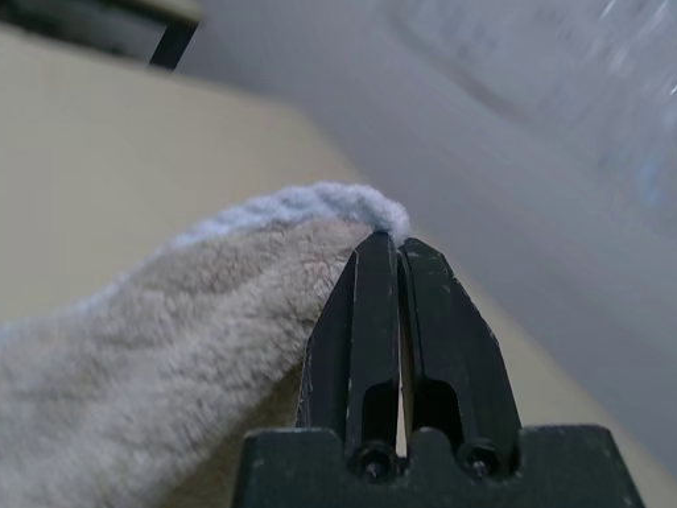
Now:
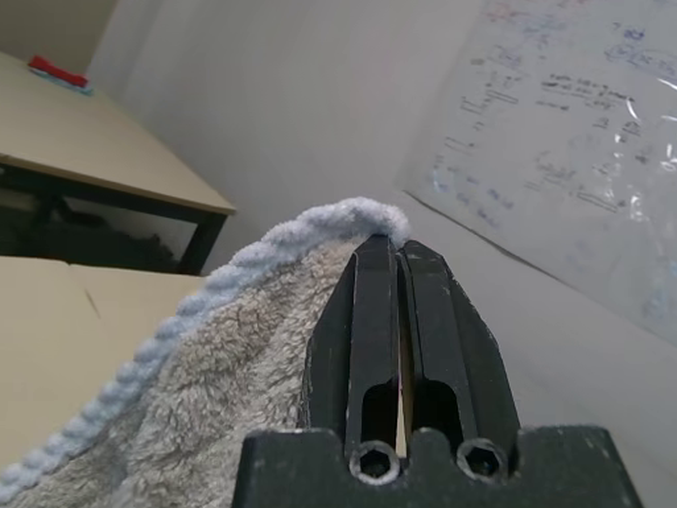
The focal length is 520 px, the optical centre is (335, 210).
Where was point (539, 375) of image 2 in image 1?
[490, 212]
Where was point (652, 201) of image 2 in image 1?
[635, 54]
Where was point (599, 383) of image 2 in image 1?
[544, 223]
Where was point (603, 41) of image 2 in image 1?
out of view
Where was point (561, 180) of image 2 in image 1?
[551, 22]
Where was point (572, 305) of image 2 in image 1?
[534, 150]
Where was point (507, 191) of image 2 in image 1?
[494, 29]
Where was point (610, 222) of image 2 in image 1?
[589, 71]
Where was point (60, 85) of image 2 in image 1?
out of view
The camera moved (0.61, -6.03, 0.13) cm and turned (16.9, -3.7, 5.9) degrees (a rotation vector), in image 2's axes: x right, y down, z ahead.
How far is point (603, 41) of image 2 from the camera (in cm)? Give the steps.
Match in image 1: out of view, so can't triangulate
Estimated depth ≈ 132.8 cm
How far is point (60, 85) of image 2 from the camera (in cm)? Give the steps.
Match in image 1: out of view, so can't triangulate
Estimated depth ≈ 193.3 cm
